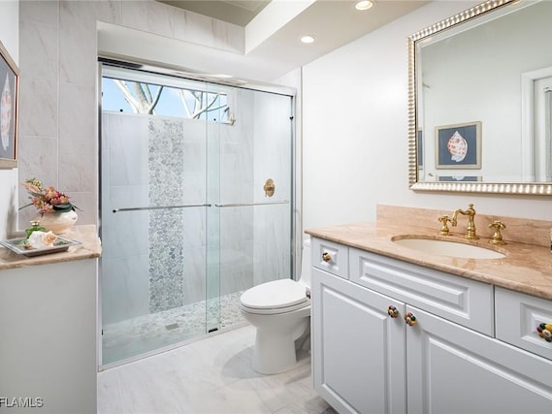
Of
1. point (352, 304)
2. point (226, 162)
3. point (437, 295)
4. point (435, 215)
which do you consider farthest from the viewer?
point (226, 162)

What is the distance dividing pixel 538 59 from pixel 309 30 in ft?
4.09

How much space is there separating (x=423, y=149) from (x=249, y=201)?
1448 mm

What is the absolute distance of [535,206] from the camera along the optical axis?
4.37ft

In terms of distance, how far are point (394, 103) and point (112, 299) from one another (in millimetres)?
2336

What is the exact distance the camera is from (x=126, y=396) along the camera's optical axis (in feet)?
5.95

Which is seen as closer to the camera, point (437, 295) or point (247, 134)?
point (437, 295)

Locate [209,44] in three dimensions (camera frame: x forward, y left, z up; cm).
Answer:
(237, 48, 118)

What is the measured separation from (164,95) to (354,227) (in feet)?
5.90

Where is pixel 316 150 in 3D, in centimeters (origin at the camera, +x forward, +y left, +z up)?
(257, -33, 45)

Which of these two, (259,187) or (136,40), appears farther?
(259,187)

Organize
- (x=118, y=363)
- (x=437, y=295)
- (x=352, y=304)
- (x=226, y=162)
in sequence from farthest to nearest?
1. (x=226, y=162)
2. (x=118, y=363)
3. (x=352, y=304)
4. (x=437, y=295)

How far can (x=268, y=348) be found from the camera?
2.00 meters

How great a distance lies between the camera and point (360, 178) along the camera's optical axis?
2.16 m

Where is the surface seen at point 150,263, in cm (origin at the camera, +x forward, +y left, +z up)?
(261, 99, -45)

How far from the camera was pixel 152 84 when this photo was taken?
2456 millimetres

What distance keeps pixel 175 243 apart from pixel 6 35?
162 cm

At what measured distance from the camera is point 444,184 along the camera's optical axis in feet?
5.40

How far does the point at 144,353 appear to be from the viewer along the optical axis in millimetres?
2227

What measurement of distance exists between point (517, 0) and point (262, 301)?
1.92 m

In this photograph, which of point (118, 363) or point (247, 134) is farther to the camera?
point (247, 134)

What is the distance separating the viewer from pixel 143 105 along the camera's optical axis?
248 cm

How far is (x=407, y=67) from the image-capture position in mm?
1802
